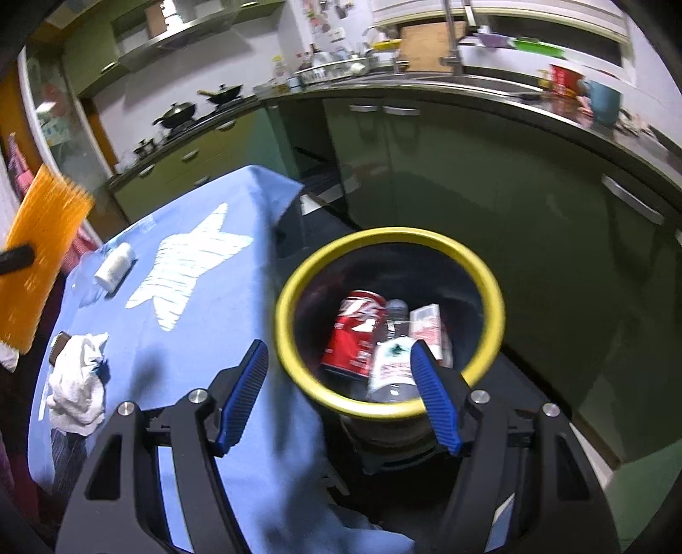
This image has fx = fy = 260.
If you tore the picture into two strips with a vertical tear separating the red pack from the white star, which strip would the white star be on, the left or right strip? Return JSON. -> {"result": "left"}
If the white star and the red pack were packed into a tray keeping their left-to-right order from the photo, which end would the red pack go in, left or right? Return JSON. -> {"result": "right"}
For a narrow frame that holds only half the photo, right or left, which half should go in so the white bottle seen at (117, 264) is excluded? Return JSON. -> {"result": "right"}
